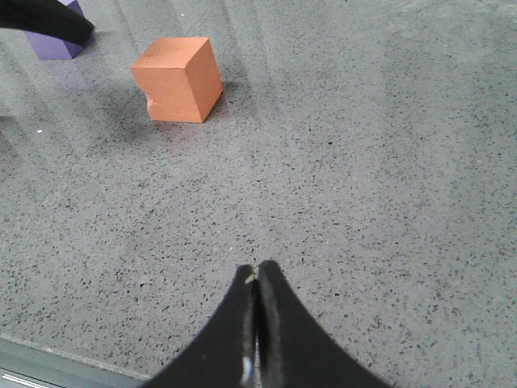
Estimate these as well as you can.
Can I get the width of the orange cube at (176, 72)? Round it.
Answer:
8 centimeters.
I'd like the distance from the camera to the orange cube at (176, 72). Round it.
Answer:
36 centimeters.
